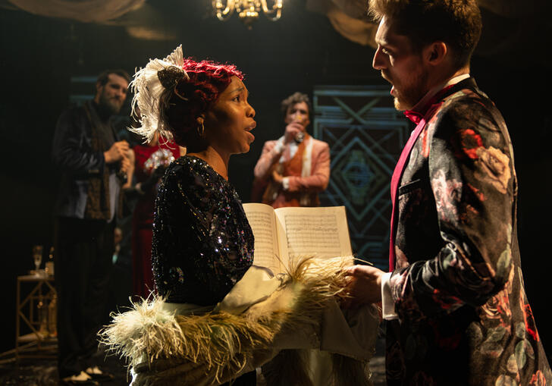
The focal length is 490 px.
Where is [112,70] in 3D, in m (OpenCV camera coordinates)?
(-1.79, -1.35, 5.38)

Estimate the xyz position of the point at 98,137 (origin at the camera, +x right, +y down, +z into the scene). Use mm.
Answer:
(-1813, -564, 5004)

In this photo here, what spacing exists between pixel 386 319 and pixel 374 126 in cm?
491

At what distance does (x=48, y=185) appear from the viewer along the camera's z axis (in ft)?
17.5

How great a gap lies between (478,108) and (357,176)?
15.7 ft

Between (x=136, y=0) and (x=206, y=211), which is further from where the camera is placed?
(x=136, y=0)

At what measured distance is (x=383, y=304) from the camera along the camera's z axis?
124 cm

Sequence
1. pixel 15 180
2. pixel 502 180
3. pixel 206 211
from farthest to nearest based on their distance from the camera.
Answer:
pixel 15 180 > pixel 206 211 > pixel 502 180

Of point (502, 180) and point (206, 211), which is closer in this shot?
point (502, 180)

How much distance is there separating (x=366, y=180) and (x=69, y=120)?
3370 millimetres

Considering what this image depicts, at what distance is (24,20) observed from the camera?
18.1 feet

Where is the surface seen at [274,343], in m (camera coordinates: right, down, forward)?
(0.00, 0.43, 1.39)

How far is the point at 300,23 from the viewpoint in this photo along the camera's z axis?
236 inches

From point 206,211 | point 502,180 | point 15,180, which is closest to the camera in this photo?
point 502,180

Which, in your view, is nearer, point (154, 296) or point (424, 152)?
point (424, 152)

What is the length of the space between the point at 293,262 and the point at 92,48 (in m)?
5.06

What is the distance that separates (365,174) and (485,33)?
2320mm

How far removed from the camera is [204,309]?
1.40 m

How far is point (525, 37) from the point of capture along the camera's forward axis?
6.00 metres

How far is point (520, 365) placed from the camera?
1128 millimetres

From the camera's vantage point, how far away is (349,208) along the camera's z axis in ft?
19.1

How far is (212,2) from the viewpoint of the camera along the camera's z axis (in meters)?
5.81

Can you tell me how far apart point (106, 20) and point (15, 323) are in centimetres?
353
